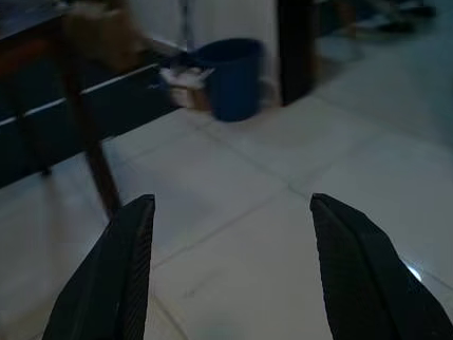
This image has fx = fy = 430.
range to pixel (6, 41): 31 inches.
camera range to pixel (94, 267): 3 inches.
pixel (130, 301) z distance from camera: 3 inches.
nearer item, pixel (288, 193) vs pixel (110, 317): Pixel (110, 317).
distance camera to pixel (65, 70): 35 inches.
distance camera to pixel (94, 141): 39 inches.
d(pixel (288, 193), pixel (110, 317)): 48 inches.
